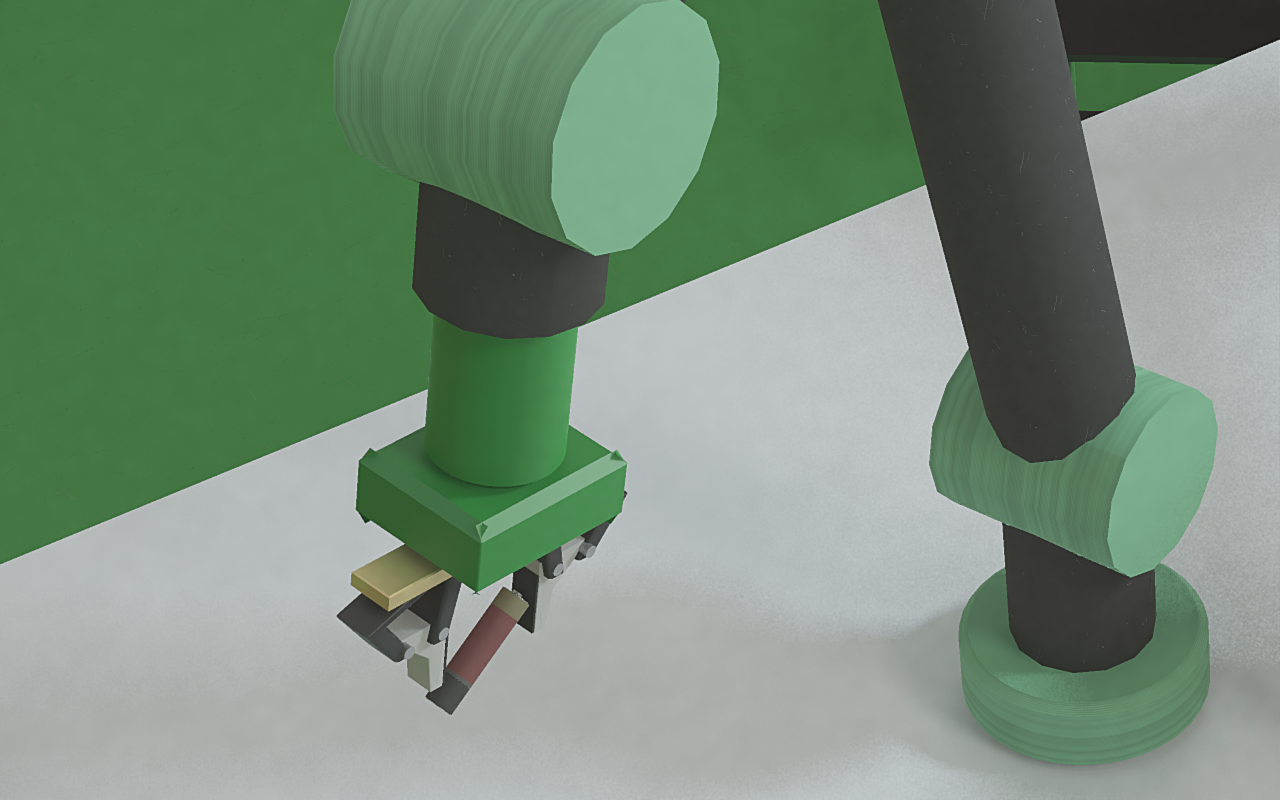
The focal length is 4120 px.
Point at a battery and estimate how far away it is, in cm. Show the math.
Location: (478, 649)
Edge pixels: (438, 705), (518, 592)
Size in the image = √((518 - 438)² + (705 - 592)²) = 138 px
Real size ≈ 4.5 cm
Distance from the camera = focal length × real size / size in the image = 4120 × 4.5 / 138 = 134.3 cm
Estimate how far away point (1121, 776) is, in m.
1.65
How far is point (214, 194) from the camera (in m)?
3.61
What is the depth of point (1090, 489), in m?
1.57
